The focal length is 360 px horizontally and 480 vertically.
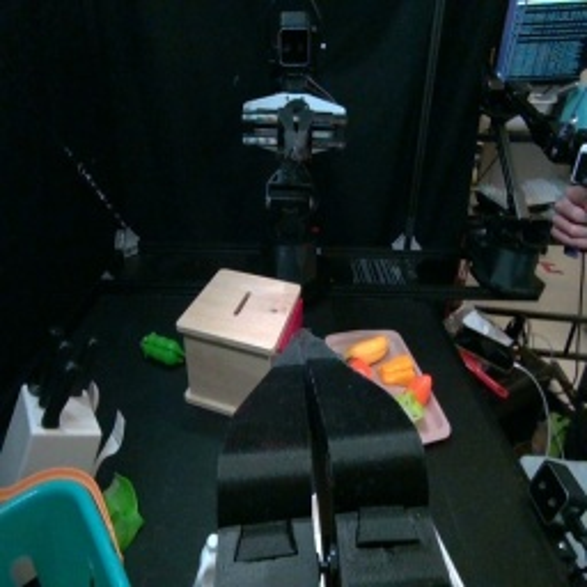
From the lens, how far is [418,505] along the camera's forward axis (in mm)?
71

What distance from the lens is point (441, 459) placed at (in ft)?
0.24

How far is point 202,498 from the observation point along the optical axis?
0.07m

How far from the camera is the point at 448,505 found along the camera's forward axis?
0.07 metres

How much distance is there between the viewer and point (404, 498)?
7.1 centimetres

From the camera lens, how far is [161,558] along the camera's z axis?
1.205 feet

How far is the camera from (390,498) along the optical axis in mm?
71

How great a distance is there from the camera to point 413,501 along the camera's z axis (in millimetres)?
71
